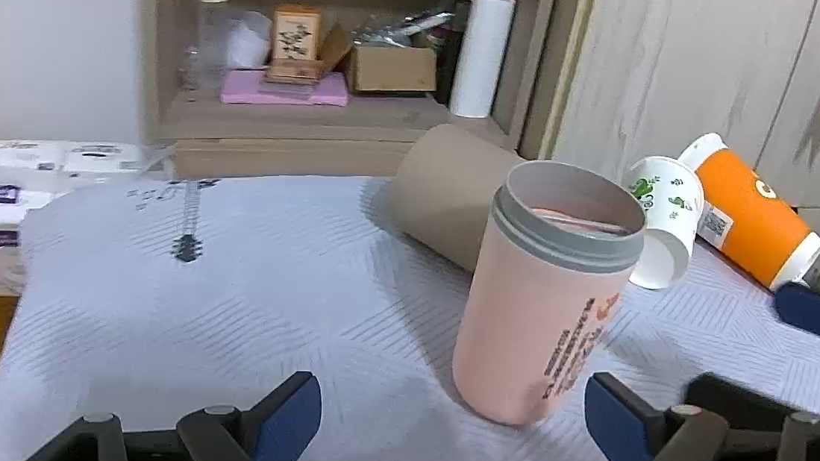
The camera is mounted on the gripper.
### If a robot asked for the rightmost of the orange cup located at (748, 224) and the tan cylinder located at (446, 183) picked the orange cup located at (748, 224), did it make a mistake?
no

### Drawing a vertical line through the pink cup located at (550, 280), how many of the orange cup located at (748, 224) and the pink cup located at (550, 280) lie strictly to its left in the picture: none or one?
none

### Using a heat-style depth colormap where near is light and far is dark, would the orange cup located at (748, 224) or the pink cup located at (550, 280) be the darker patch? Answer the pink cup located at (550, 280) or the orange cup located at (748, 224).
the orange cup

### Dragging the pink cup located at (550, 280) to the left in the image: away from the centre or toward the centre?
toward the centre

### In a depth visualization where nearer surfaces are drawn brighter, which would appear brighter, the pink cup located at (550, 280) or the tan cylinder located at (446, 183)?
the pink cup

